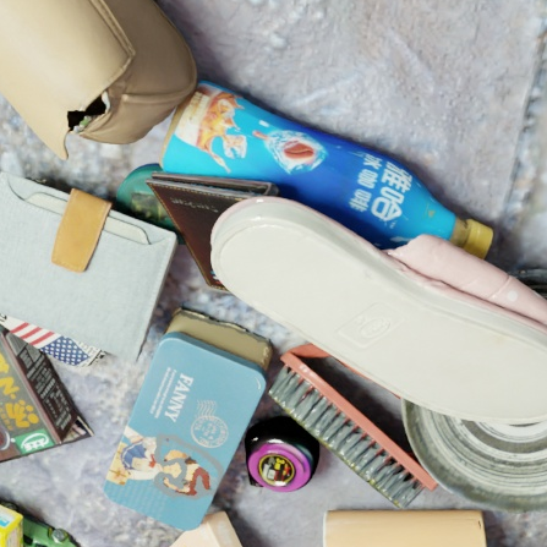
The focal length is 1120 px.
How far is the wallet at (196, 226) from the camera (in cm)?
74.8
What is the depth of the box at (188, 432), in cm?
86.1
